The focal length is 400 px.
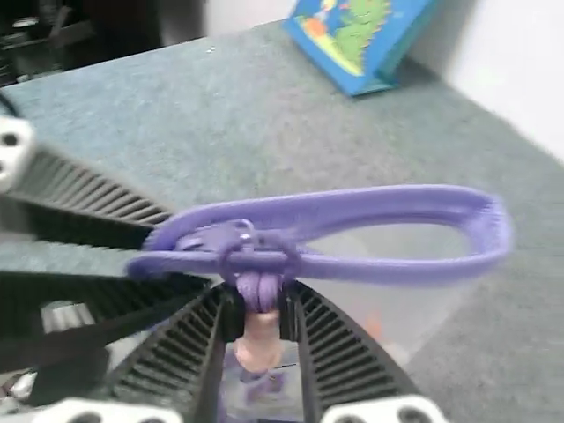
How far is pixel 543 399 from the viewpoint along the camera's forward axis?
299 mm

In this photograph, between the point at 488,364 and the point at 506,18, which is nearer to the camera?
the point at 488,364

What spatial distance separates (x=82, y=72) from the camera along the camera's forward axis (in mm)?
541

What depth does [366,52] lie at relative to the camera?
510 mm

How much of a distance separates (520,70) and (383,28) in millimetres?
169

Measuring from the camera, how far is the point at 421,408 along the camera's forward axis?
0.079 metres

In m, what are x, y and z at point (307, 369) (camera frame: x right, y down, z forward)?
(0.004, 0.036, 0.091)

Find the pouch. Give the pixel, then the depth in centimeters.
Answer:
(370,322), 33.1 centimeters

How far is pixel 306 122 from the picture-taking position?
0.494m

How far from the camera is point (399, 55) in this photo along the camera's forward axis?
1.653ft

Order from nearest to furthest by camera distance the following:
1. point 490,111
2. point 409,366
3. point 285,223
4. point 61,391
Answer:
point 285,223 < point 61,391 < point 409,366 < point 490,111

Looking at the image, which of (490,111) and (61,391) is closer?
(61,391)

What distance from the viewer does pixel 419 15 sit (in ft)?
1.527

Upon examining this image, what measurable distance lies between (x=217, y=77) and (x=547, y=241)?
441 mm

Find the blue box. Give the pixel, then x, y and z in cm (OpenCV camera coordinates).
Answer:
[361,36], at (9.2, -22.6, 51.4)

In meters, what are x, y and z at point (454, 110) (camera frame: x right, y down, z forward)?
(0.214, -0.132, 0.521)

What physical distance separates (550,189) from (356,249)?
0.786 feet

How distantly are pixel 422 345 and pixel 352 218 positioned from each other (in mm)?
238

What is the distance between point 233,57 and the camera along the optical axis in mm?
578
